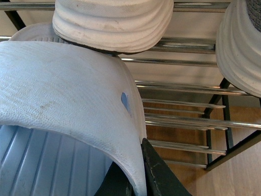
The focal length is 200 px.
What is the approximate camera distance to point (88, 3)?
0.12 metres

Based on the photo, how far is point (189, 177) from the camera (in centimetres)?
61.9

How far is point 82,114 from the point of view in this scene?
6.7cm

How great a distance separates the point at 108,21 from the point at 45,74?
64 mm

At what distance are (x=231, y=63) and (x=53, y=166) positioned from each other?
0.15m

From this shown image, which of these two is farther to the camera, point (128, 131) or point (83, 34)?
point (83, 34)

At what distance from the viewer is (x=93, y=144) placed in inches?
2.51

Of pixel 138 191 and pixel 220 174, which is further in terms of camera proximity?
pixel 220 174

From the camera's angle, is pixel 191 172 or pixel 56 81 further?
pixel 191 172

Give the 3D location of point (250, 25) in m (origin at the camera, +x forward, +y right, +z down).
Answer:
(0.139, 0.081, -0.049)

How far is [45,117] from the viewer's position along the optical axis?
0.06 m

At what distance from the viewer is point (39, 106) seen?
62 mm

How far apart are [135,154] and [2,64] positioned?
6.2 centimetres

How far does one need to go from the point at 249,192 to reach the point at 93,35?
0.66 m

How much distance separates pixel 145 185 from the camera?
0.07 metres

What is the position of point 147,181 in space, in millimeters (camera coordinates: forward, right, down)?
(73, 6, 30)

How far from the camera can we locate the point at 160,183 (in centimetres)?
6.8
